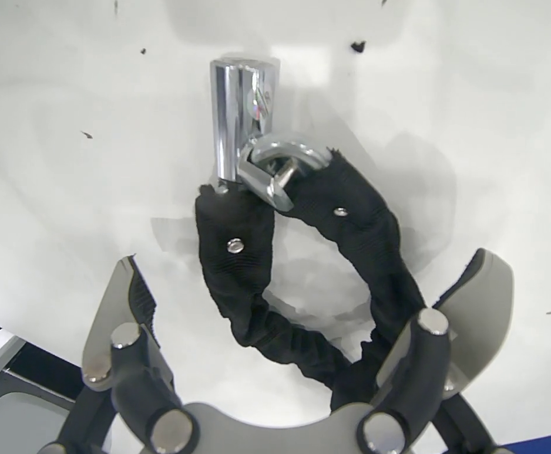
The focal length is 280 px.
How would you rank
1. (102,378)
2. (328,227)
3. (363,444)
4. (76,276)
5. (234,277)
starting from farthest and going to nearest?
1. (76,276)
2. (234,277)
3. (328,227)
4. (102,378)
5. (363,444)

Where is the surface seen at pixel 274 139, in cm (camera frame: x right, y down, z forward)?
(-0.1, -2.4, 7.8)

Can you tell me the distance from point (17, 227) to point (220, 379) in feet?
0.57

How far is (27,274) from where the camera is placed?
17.6 cm

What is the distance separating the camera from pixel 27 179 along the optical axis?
0.426 ft

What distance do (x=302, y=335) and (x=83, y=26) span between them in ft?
0.53

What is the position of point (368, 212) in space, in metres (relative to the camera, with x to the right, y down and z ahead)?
(0.030, -0.005, 0.089)

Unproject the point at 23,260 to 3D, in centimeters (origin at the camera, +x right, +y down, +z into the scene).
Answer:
(-15.0, 2.0, 16.8)

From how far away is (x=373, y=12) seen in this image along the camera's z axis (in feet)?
0.25

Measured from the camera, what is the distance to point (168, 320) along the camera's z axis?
18.5 centimetres

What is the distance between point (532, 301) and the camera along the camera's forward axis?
13.1 cm

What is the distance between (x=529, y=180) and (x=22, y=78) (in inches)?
7.43

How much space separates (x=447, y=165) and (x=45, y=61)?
5.71 inches

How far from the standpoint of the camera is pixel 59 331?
0.713ft

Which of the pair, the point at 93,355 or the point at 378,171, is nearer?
the point at 93,355

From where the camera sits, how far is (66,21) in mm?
88

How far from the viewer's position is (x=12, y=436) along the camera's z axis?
30.3 cm

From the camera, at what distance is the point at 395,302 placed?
11.3 centimetres

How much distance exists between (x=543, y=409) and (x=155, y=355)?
12.38 inches

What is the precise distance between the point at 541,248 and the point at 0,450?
1.695 ft

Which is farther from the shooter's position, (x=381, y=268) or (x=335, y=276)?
(x=335, y=276)

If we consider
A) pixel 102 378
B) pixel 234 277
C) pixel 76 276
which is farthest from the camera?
pixel 76 276

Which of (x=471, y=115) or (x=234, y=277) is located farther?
(x=234, y=277)
